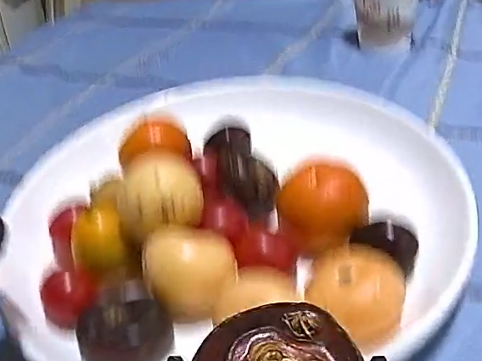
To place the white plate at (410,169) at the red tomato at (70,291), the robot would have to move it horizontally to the left in the image.
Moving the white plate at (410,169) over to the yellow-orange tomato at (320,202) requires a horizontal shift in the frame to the left.
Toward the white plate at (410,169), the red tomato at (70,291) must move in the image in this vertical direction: up.
